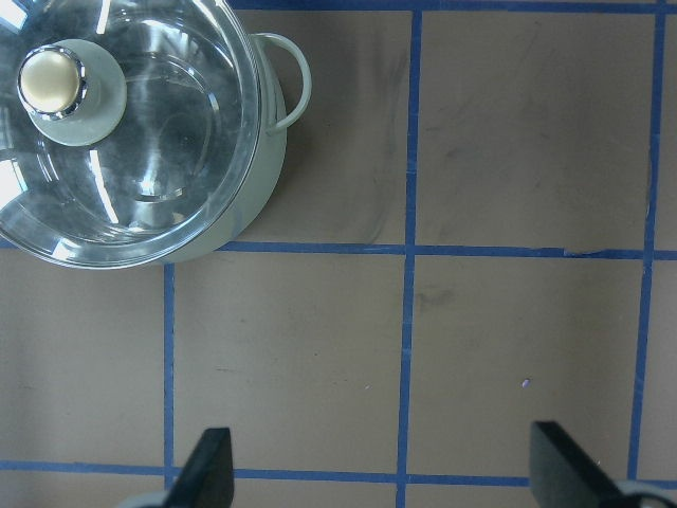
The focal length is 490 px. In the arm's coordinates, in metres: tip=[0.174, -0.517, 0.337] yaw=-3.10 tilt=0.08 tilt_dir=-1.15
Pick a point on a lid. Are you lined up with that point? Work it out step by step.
Lid: at (80, 185)
Spot straight below the gripper: (364, 305)
Offset right in the image ≈ -0.232 m
Offset up in the image ≈ 0.115 m
Image right, in the arm's axes = (cos(yaw), sin(yaw)) = (cos(-3.10), sin(-3.10)) = (-0.999, -0.042)
Image up, in the arm's axes = (-sin(yaw), cos(yaw)) = (0.042, -0.999)
Move = offset right × image right + offset up × image up = -0.232 × (-0.999, -0.042) + 0.115 × (0.042, -0.999) = (0.237, -0.105) m
Target = tip + move = (0.174, -0.517) + (0.237, -0.105) = (0.411, -0.622) m
Length of the move = √(0.237² + (-0.105)²) = 0.259 m
Lined up (within 0.02 m)? 0.259 ≥ 0.02, so no
